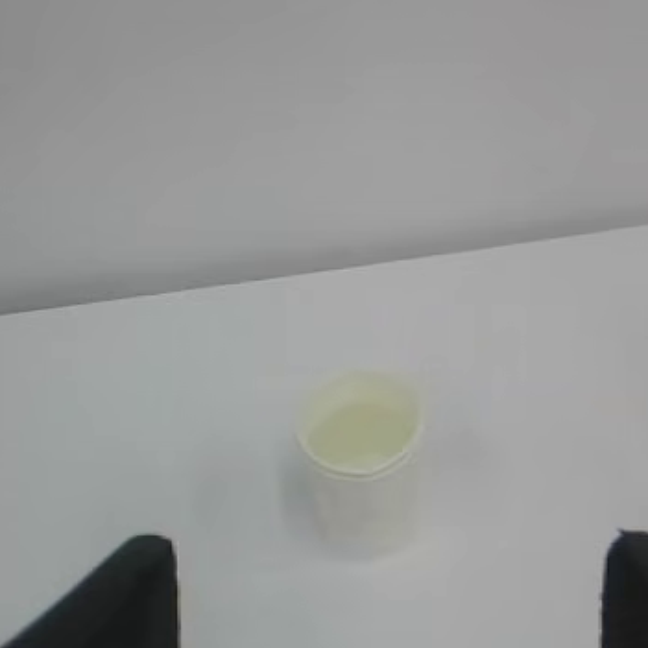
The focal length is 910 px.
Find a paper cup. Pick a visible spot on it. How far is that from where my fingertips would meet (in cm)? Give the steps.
Where the fingertips would meet: at (390, 602), depth ≈ 12.0 cm
Paper cup: at (359, 434), depth ≈ 50.5 cm
Ahead = object depth − fingertip depth = 50.5 − 12.0 = 38.5 cm
Right of the fingertips ≈ -1.0 cm
Down from the fingertips ≈ 0.8 cm
Straight-line distance = √(ahead² + right² + down²) = √(38.5² + (-1.0)² + 0.8²) = 38.5 cm
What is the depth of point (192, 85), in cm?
60.4
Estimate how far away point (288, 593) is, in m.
0.48
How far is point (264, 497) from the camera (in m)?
0.54
